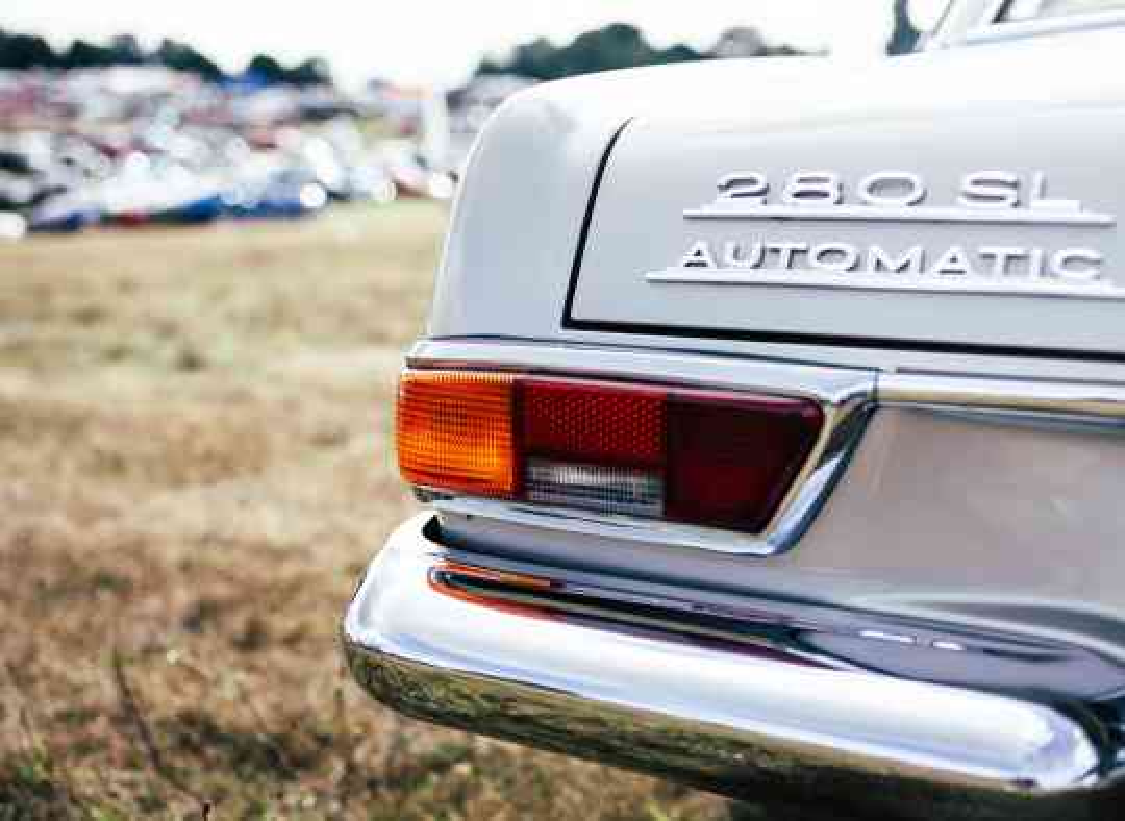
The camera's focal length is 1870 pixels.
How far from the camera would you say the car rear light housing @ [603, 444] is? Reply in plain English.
Approximately 98.2 cm.
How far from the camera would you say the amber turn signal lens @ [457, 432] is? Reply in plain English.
Approximately 102.6 cm.
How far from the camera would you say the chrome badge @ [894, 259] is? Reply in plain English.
Approximately 91.5 cm.
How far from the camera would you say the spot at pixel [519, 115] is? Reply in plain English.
Approximately 104.1 cm.
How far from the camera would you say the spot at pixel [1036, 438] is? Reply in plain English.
Approximately 89.3 cm.
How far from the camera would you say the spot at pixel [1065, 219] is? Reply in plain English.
Approximately 87.8 cm.
